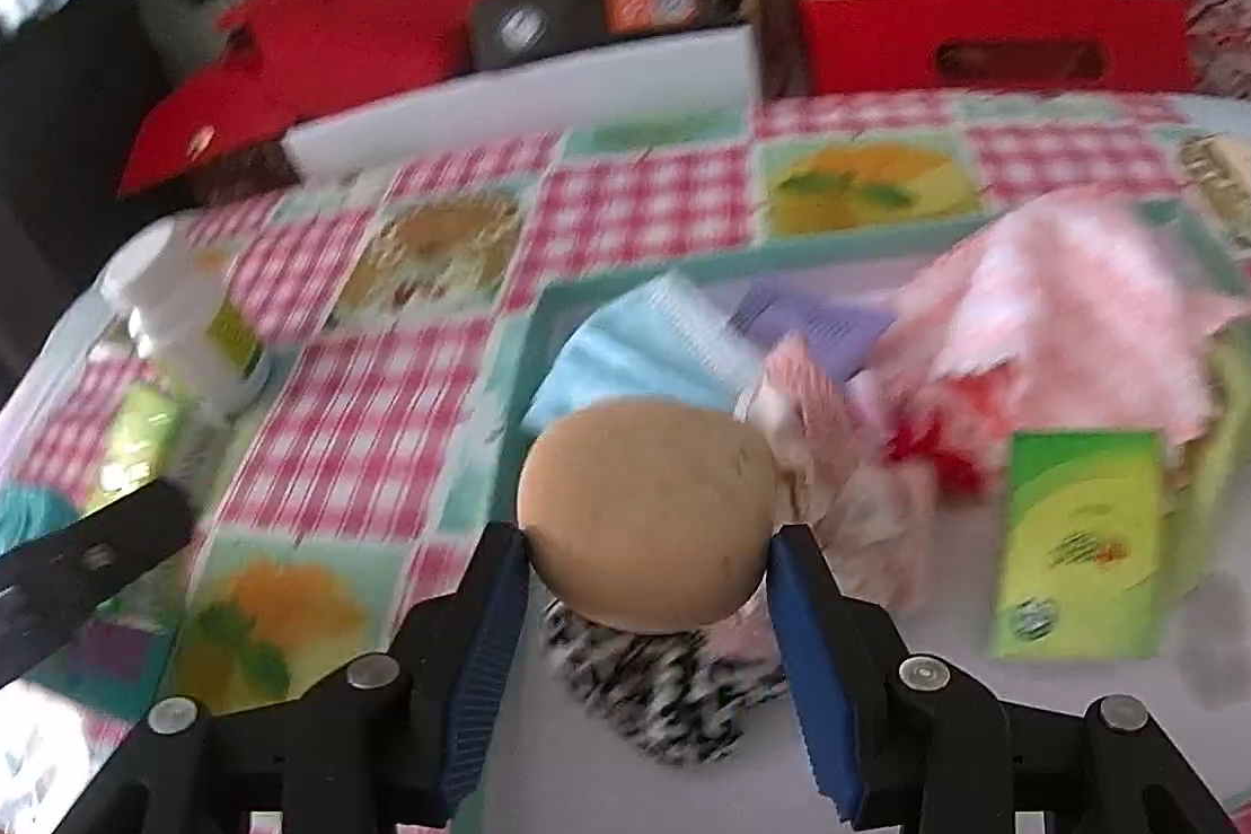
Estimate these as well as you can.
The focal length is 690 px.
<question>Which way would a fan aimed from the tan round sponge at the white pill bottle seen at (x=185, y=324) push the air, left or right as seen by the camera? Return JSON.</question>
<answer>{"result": "left"}</answer>
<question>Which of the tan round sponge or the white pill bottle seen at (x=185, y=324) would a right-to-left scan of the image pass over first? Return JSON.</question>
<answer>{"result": "the tan round sponge"}</answer>
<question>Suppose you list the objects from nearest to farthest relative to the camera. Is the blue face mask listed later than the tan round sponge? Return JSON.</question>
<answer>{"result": "yes"}</answer>
